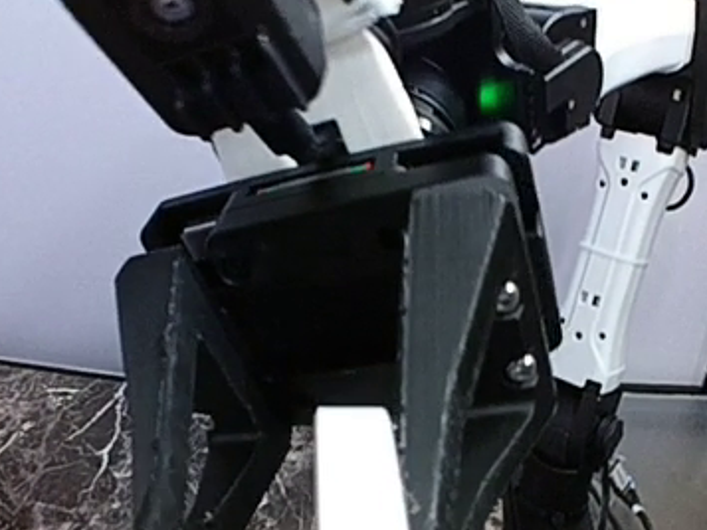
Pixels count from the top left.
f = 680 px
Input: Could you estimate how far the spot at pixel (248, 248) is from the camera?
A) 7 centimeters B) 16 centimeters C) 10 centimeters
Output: B
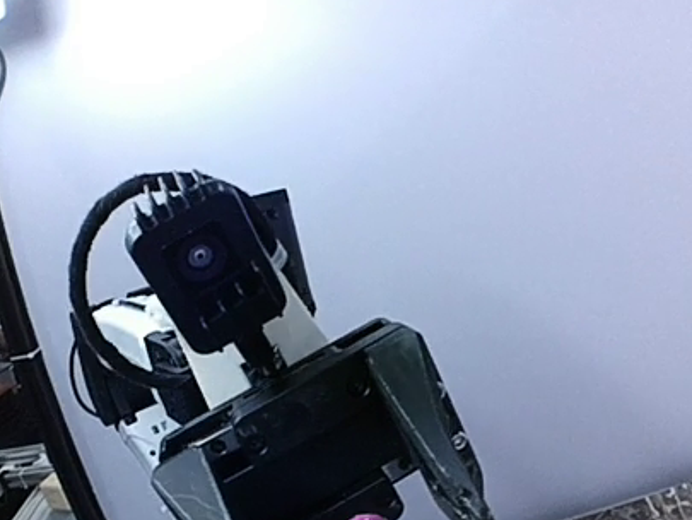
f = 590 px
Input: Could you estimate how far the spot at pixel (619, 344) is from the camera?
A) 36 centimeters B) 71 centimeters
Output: B
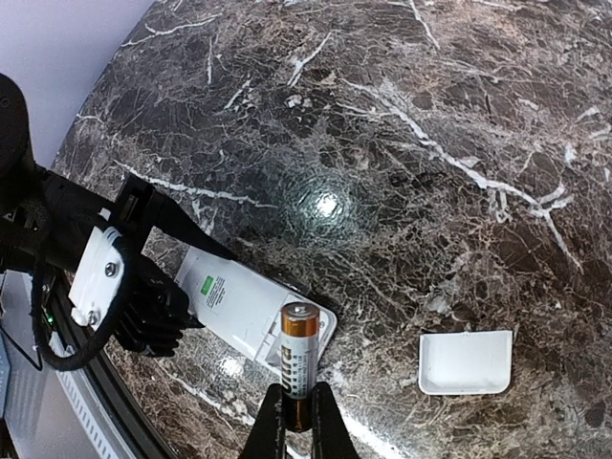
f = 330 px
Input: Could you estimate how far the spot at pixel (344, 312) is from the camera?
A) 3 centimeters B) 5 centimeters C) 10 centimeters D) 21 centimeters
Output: D
